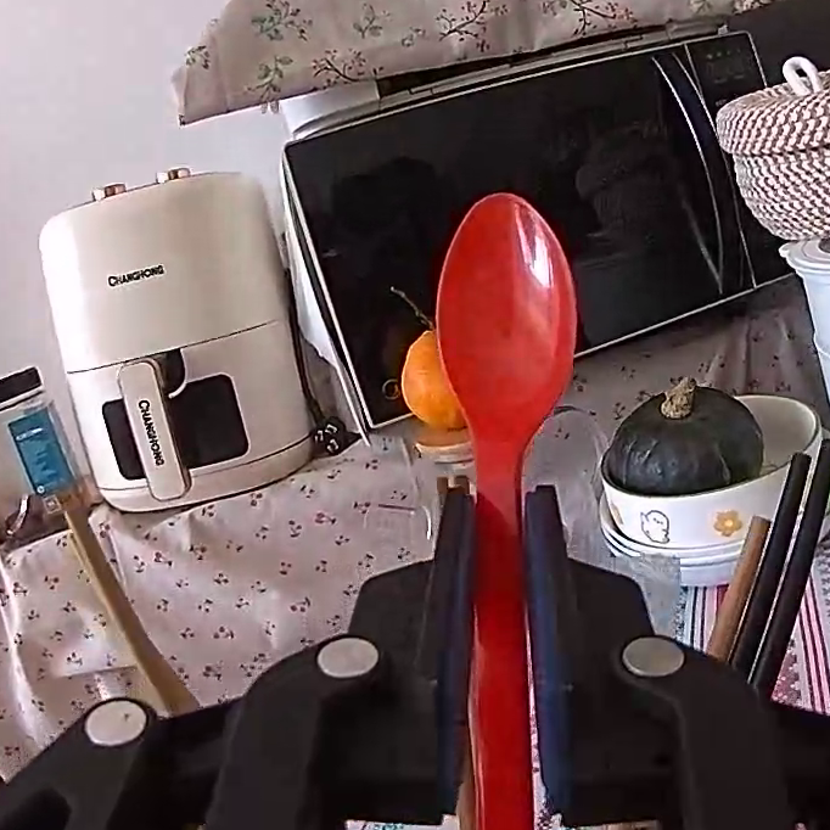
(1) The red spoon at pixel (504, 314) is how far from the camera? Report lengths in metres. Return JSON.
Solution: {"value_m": 0.132}
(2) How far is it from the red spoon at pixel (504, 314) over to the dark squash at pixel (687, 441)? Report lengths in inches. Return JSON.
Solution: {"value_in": 13.2}
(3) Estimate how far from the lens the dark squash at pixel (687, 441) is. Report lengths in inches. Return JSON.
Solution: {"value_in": 17.3}
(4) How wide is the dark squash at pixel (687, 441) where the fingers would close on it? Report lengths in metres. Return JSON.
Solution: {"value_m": 0.096}
